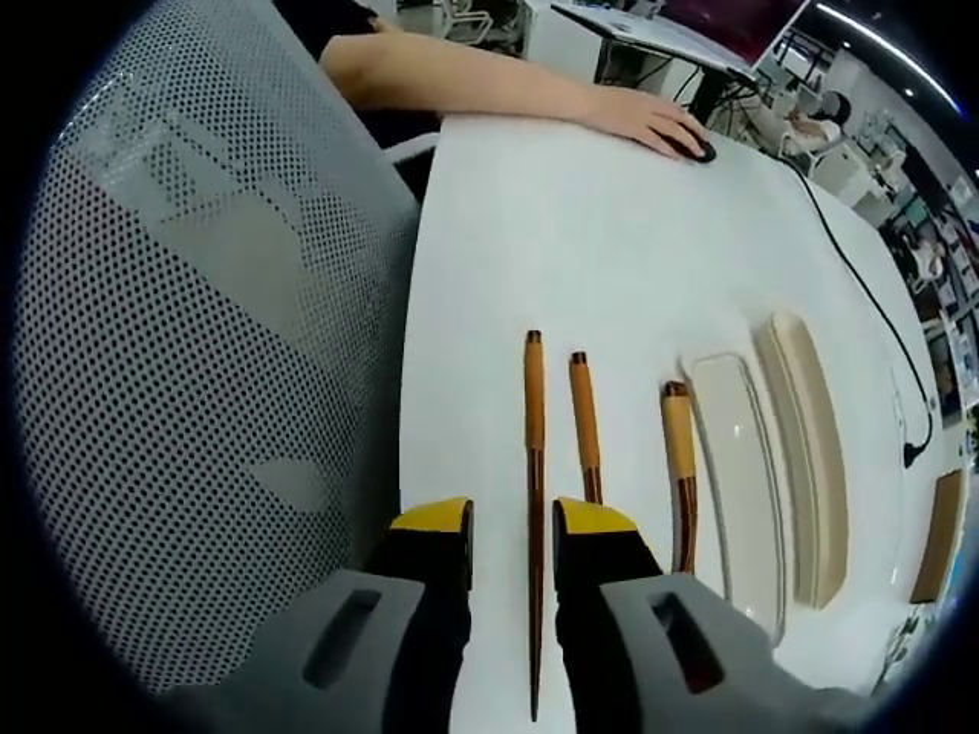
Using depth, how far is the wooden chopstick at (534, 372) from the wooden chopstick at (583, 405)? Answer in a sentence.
As the crow flies, the wooden chopstick at (534, 372) to the wooden chopstick at (583, 405) is 31mm.
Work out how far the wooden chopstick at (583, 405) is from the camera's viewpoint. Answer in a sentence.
The camera sees the wooden chopstick at (583, 405) at a depth of 161mm.
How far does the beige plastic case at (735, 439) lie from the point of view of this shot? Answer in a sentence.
From the lens, the beige plastic case at (735, 439) is about 158mm away.
